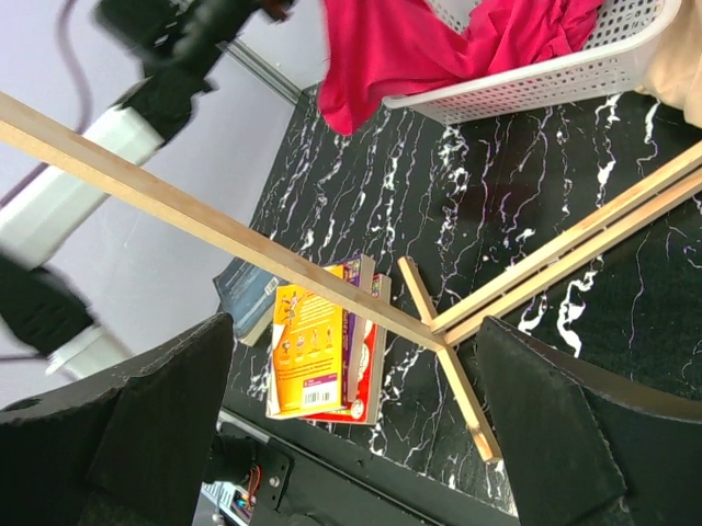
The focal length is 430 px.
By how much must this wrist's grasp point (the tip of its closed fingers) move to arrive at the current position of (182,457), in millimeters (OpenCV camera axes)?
(-42, 29, -41)

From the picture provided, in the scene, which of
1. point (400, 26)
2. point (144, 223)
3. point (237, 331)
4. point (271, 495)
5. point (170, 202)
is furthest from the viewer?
point (144, 223)

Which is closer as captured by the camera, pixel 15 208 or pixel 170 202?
pixel 170 202

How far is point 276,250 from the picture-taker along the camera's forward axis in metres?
0.33

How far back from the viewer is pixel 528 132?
546 millimetres

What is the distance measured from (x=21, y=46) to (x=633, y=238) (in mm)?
927

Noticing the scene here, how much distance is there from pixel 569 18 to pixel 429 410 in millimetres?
499

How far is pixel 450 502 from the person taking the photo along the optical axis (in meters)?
0.44

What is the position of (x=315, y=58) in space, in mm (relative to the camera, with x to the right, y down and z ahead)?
(-88, -459, 937)

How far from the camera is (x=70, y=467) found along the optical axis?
0.217ft

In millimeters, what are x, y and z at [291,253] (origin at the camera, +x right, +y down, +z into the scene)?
(-52, -11, 349)

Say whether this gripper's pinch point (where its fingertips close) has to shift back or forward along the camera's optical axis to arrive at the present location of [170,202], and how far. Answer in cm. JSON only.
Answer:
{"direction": "forward", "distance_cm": 12.0}

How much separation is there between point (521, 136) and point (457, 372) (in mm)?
312

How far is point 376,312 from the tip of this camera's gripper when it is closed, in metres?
0.26

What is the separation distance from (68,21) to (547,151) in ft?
2.68

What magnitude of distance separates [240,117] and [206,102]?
8.2cm

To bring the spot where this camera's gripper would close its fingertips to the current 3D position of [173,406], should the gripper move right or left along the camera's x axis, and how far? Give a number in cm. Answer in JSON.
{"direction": "left", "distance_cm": 4.2}

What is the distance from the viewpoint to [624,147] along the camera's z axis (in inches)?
17.79

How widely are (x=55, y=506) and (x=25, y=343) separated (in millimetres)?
445

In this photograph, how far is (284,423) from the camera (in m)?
0.65

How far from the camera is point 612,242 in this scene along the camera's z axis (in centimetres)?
41.5

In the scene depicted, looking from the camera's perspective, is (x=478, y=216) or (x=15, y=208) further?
(x=478, y=216)

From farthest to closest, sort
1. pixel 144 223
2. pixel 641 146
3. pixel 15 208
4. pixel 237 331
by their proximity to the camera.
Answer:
pixel 144 223 > pixel 237 331 > pixel 641 146 > pixel 15 208

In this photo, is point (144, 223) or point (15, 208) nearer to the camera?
point (15, 208)

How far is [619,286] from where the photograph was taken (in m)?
0.41

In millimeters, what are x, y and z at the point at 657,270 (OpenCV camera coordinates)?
(276, 2, 388)

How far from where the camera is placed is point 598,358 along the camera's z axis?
0.39 m
